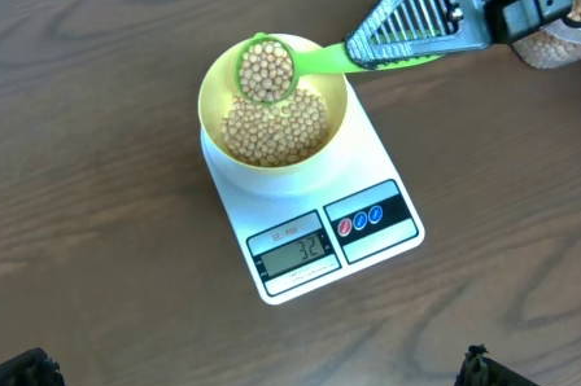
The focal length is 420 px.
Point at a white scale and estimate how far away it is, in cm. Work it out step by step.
Position in the image: (317, 233)
Edges: (231, 223), (387, 157)
Size in the image = sqrt((387 - 231)^2 + (223 - 157)^2) = 169 px
Actual size ≈ 15.0 cm
Depth = focal length * actual size / size in the image = 420 * 15.0 / 169 = 37.3 cm
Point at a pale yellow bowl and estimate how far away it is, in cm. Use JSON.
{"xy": [219, 88], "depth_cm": 35.6}
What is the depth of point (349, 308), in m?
0.363
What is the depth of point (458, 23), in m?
0.233
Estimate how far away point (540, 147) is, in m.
0.386
